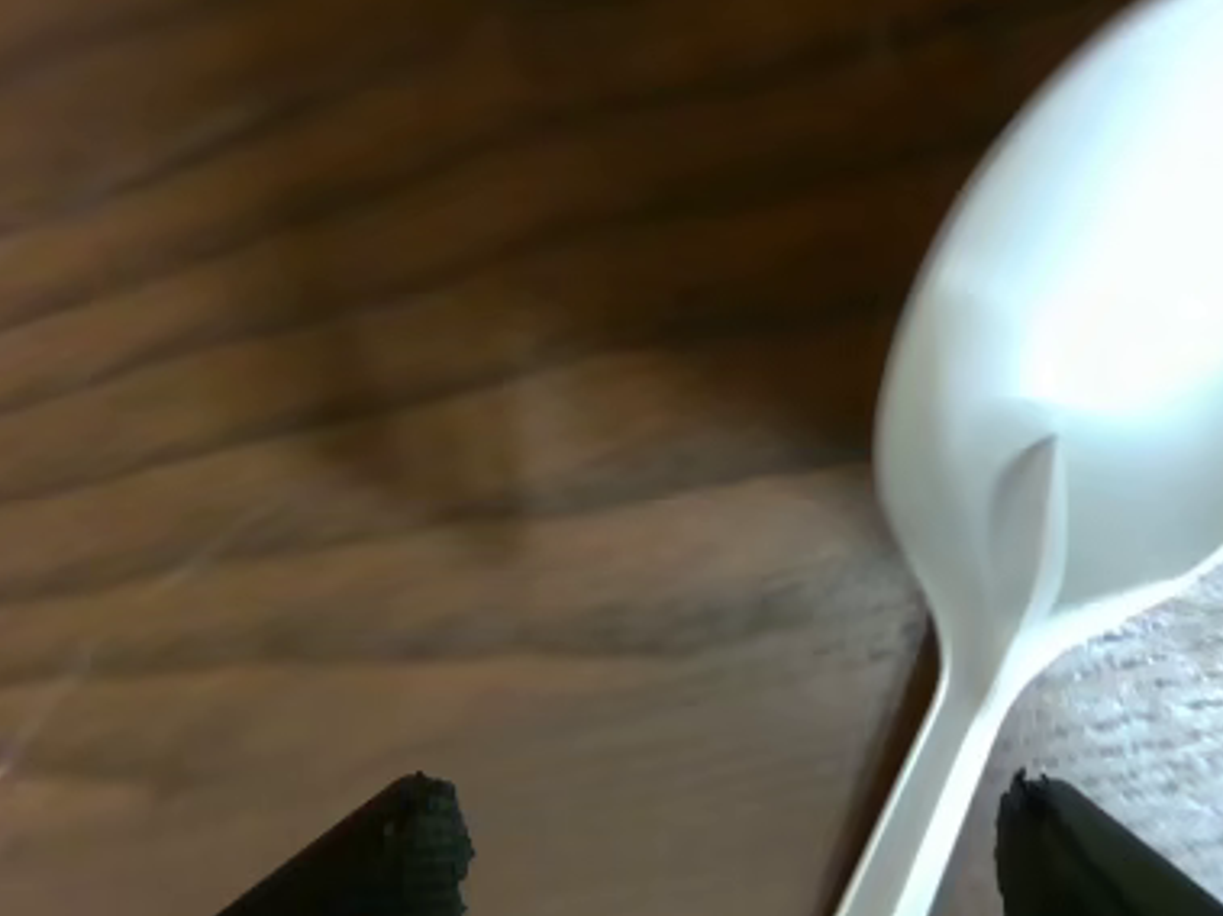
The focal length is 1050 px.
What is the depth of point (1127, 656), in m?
0.12
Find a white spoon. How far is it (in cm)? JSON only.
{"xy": [1143, 301], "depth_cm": 9.3}
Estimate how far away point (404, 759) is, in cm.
13.4
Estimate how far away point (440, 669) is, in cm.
12.7
